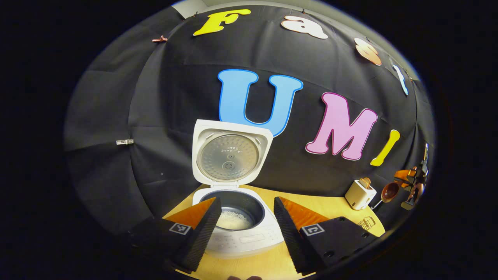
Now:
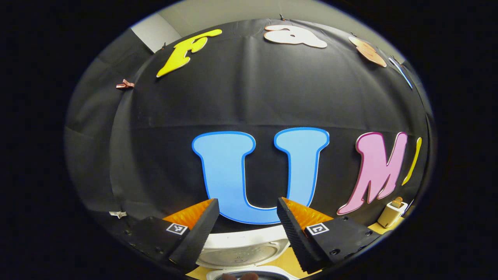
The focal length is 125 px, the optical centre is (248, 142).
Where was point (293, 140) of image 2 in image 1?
[280, 81]
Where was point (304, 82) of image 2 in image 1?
[296, 53]
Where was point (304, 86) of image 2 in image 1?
[295, 55]
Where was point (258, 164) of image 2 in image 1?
[257, 90]
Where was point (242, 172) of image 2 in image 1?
[246, 94]
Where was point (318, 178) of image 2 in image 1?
[292, 108]
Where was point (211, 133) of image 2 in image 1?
[232, 69]
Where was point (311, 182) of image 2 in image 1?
[287, 109]
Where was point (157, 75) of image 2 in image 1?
[193, 34]
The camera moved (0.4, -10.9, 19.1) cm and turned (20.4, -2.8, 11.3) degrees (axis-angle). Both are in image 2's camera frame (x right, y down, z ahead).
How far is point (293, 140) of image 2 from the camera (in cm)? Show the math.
In image 1: (280, 81)
Lens distortion: too large to triangulate
Estimated depth ≈ 24.0 cm
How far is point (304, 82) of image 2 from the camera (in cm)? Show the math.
In image 1: (296, 53)
Lens distortion: too large to triangulate
Estimated depth ≈ 22.9 cm
